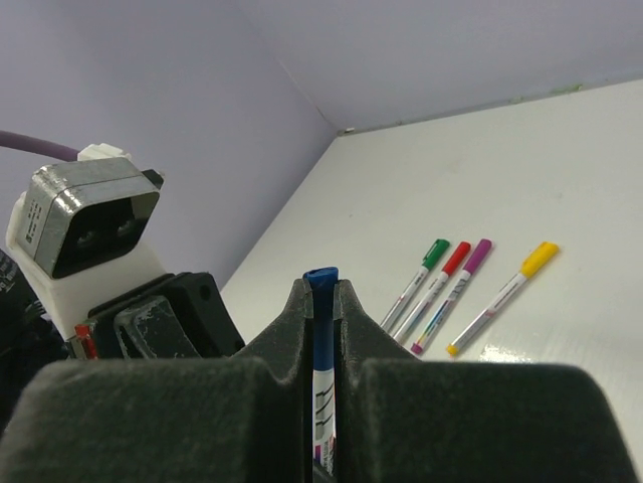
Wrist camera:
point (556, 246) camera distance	14.2 in.
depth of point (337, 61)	28.8 in.
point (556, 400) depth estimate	1.3 in.
